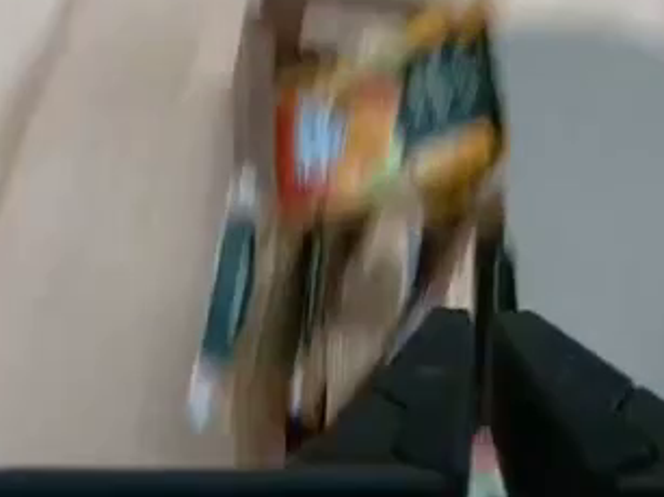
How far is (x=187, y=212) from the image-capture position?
25.7 cm

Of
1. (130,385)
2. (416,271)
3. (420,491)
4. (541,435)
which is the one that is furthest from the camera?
(130,385)

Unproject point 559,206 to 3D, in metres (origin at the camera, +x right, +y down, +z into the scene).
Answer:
(0.101, -0.019, 0.300)

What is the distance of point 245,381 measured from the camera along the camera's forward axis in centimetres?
18.4

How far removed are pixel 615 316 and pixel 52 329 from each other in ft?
0.702

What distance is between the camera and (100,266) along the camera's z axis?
0.243m

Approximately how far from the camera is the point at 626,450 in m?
0.060

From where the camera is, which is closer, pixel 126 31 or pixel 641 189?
pixel 126 31

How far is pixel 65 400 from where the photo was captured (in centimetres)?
22.7

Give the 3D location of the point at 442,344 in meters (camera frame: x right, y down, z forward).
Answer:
(0.014, 0.012, 0.086)

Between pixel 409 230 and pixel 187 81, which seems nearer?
pixel 409 230

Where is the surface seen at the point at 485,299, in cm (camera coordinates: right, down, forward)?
(4.0, 1.3, 18.1)

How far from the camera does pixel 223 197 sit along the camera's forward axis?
10.35 inches

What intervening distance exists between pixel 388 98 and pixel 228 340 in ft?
0.299

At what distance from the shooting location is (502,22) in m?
0.332

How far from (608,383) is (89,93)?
9.28 inches

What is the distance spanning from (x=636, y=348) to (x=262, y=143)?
179mm

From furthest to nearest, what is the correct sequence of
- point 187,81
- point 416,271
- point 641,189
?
point 641,189
point 187,81
point 416,271

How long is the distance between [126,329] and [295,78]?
9.9 cm

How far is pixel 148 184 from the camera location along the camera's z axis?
0.845ft

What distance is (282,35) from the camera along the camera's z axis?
0.787ft

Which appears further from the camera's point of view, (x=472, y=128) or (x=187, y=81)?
(x=187, y=81)
